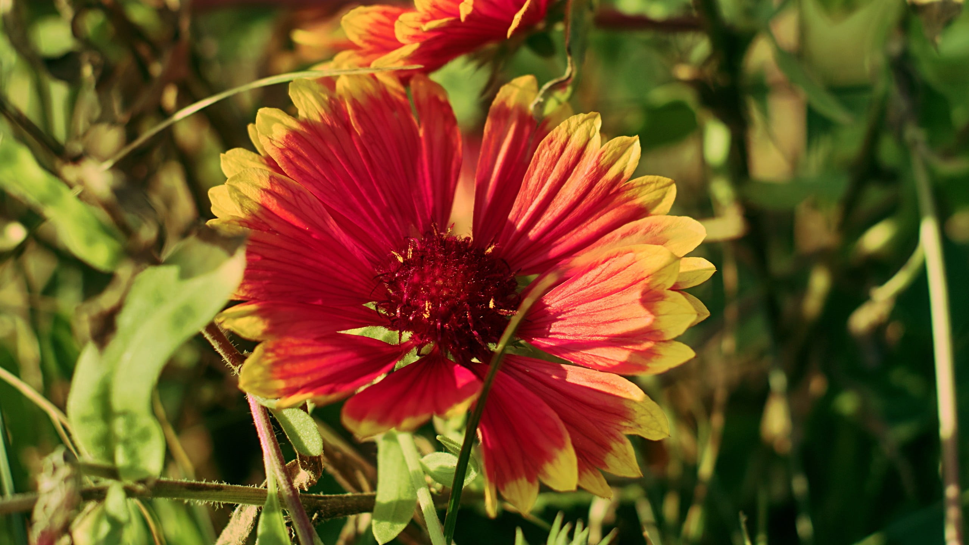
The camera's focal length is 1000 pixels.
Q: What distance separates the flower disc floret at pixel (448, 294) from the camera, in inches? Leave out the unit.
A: 6.0
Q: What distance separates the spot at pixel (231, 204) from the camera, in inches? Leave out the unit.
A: 4.9
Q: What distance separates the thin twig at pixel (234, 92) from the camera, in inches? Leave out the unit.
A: 5.1
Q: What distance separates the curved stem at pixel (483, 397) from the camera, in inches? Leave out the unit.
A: 4.5
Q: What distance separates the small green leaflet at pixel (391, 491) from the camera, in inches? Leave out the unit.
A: 5.0
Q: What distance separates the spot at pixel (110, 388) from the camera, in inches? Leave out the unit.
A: 4.3
